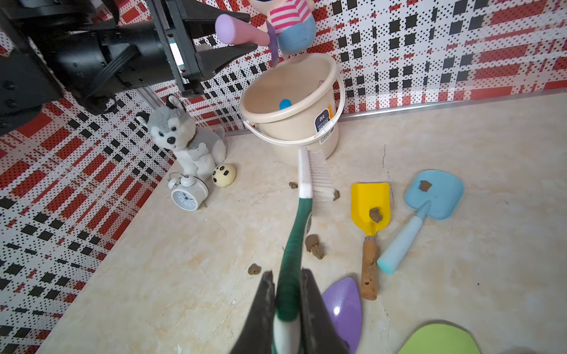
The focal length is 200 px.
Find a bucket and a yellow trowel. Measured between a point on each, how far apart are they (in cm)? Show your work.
Bucket: pixel (298, 126), depth ≈ 38.3 cm
Yellow trowel: pixel (371, 215), depth ≈ 36.4 cm
Difference across the image ≈ 20.6 cm
Depth difference = 38.3 - 36.4 = 1.9 cm
Straight-line distance = √(difference across the image² + depth difference²) = √(20.6² + 1.9²) = 20.7 cm
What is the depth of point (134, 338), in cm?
40.2
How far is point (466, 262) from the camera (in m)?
0.283
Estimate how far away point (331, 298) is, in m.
0.311
